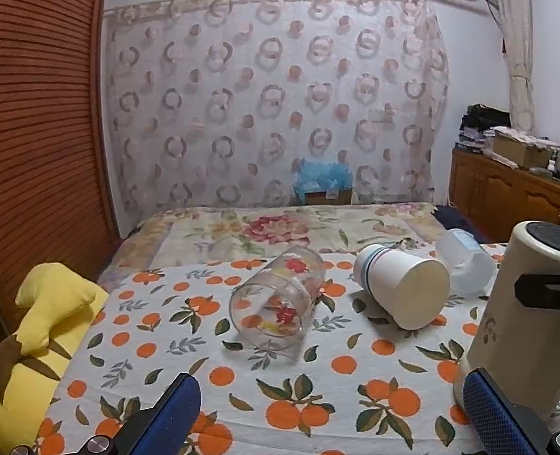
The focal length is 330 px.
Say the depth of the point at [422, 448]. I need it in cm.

15.9

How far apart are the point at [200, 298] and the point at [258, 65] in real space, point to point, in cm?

195.3

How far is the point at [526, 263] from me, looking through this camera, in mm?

140

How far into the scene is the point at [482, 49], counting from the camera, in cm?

186.9

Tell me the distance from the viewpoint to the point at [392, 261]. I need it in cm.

28.5

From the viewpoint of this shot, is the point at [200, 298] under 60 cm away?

Yes.

